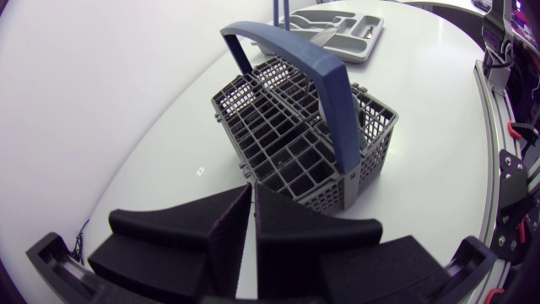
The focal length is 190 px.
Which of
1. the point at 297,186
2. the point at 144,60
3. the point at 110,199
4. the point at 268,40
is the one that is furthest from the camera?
the point at 144,60

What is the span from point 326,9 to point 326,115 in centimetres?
66.2

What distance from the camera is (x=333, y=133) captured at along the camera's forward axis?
0.385 ft

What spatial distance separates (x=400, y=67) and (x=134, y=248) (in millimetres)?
493

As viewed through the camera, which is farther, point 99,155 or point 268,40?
point 99,155

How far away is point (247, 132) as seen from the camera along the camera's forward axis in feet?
0.705

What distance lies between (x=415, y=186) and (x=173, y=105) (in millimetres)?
703

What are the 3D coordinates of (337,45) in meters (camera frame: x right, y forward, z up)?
(0.206, 0.453, 0.253)

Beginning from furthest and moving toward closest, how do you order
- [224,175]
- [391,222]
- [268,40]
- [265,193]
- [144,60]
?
1. [144,60]
2. [224,175]
3. [391,222]
4. [268,40]
5. [265,193]

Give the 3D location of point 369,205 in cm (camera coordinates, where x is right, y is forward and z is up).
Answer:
(14.3, 21.6, -9.1)

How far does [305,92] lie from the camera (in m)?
0.216

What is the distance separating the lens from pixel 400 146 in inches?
9.49

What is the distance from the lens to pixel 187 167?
0.399 meters

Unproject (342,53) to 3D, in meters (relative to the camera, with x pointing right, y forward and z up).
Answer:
(0.183, 0.382, 0.192)

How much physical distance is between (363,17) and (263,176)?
1.957 feet

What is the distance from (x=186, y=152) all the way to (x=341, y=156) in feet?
1.272

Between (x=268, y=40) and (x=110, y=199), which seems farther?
(x=110, y=199)

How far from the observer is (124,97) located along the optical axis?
51.5 cm

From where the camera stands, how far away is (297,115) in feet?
0.642

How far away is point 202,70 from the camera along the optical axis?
716 millimetres

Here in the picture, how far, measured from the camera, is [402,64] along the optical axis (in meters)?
0.333

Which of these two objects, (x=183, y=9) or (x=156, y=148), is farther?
(x=183, y=9)

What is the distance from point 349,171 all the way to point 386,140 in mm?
74
